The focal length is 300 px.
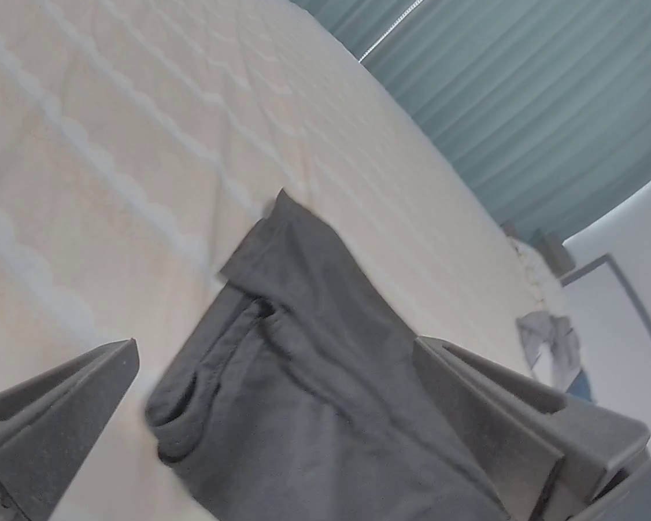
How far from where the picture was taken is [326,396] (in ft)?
0.62

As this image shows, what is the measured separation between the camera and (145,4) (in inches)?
9.12

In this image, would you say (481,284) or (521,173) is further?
(521,173)

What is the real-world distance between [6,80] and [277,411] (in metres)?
0.27

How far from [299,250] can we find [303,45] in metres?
0.64

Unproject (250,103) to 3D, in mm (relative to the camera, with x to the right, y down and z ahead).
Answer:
(-82, -174, 297)

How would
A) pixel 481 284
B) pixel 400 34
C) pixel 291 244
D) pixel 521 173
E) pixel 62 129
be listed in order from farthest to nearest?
1. pixel 521 173
2. pixel 400 34
3. pixel 481 284
4. pixel 291 244
5. pixel 62 129

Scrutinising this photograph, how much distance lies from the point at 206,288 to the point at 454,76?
1.68 meters

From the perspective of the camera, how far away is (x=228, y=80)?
28.7 centimetres

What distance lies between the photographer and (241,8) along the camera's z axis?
449 millimetres

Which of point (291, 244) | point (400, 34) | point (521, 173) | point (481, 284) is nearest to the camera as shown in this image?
point (291, 244)

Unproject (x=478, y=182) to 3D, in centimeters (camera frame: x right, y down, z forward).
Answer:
(92.7, -42.7, 168.2)

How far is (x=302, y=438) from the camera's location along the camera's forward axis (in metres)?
0.17

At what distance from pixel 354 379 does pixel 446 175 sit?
102.2 cm

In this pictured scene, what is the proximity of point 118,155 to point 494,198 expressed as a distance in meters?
1.99

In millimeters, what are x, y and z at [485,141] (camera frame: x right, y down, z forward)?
(915, -619, 1516)

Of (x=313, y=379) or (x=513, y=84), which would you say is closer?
(x=313, y=379)

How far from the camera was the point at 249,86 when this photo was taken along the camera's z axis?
12.34 inches

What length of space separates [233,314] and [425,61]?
5.388 ft

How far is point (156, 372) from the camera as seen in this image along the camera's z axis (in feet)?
0.43

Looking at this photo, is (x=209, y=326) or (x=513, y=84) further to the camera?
(x=513, y=84)

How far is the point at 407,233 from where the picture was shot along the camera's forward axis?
0.46 m

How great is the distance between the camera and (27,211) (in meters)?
0.10
